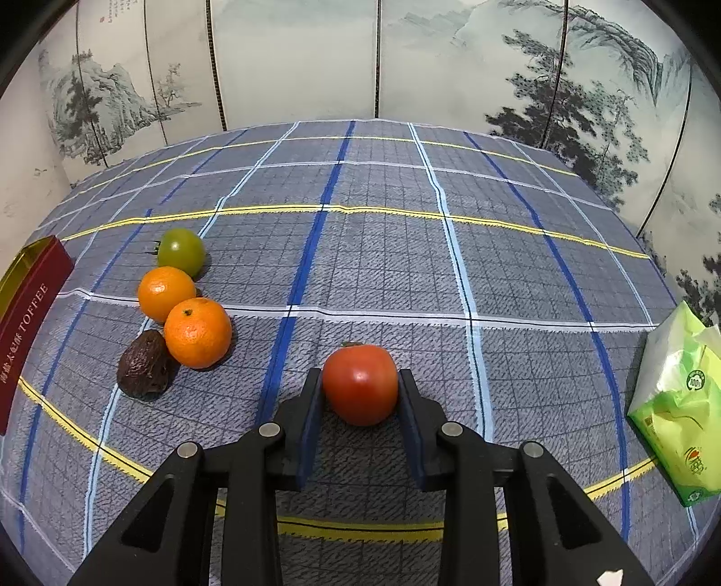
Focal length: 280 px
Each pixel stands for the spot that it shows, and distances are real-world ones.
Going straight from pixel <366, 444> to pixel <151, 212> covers 33 cm.
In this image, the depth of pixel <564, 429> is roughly 11 cm.
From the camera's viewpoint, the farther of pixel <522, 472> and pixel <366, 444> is pixel <366, 444>.
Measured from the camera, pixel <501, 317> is 15 cm away.
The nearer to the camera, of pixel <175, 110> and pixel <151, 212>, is pixel <151, 212>.
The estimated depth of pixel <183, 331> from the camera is 12 cm.
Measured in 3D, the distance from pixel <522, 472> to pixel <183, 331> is 15 cm.
